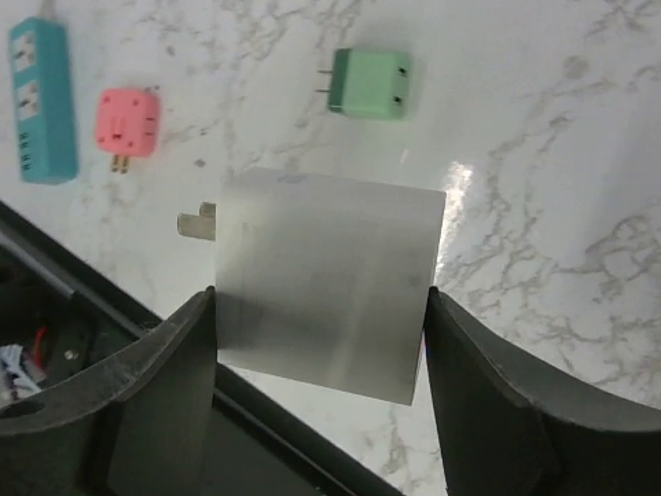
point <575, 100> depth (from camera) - 29 cm.
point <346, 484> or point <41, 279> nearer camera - Point <346, 484>.
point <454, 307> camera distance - 13 cm.
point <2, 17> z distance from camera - 59 cm.
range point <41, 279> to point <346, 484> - 38 cm.
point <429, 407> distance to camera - 34 cm.
